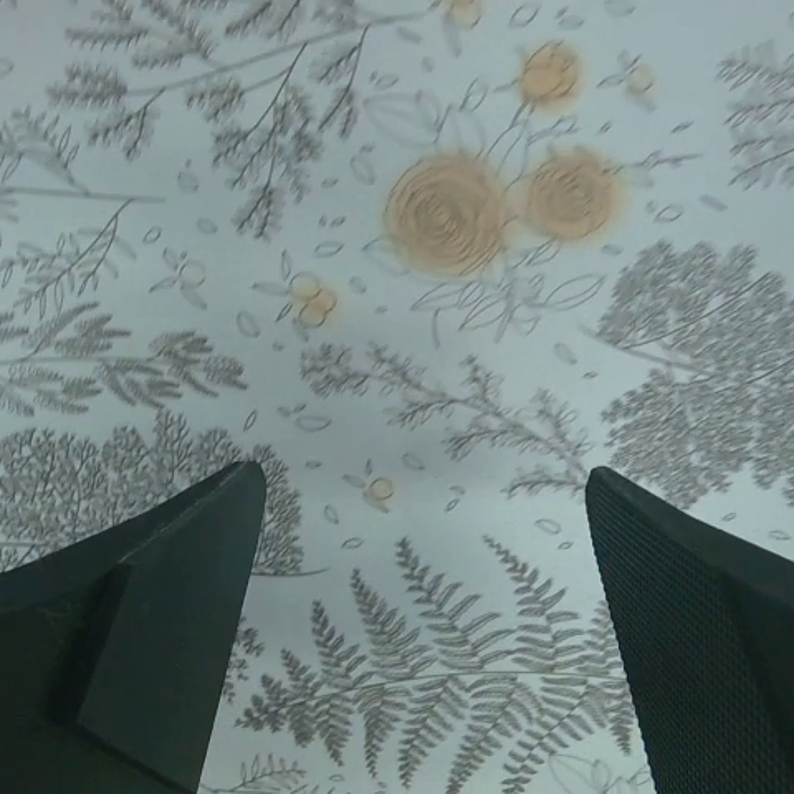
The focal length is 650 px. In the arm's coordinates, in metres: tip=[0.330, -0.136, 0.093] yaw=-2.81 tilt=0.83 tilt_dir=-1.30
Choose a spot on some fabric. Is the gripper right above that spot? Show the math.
Fabric: pixel (440, 257)
Spot straight below the gripper: (407, 445)
Offset right in the picture: about 0.010 m
Offset up in the picture: about 0.062 m
Picture right, in the arm's axes = (cos(yaw), sin(yaw)) = (cos(-2.81), sin(-2.81)) = (-0.946, -0.326)
Picture up, in the arm's axes = (-sin(yaw), cos(yaw)) = (0.326, -0.946)
Move = offset right * picture right + offset up * picture up = 0.010 * (-0.946, -0.326) + 0.062 * (0.326, -0.946) = (0.011, -0.062) m
Target = tip + move = (0.330, -0.136) + (0.011, -0.062) = (0.341, -0.198) m
Distance to move = sqrt(0.011^2 + (-0.062)^2) = 0.063 m
Lined up (within 0.02 m)? 0.063 >= 0.02, so no
